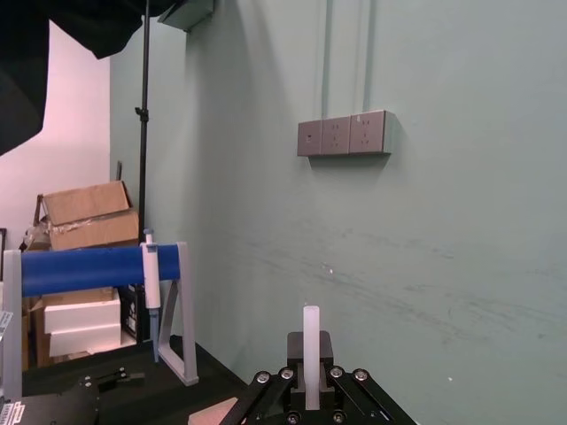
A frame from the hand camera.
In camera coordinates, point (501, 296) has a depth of 58.9 cm.
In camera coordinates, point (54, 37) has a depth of 217.6 cm.
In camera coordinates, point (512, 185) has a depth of 57.2 cm.
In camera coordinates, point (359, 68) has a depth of 79.7 cm.
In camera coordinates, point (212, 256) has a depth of 135.2 cm.
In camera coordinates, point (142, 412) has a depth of 59.6 cm.
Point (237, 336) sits 122.9 cm from the camera.
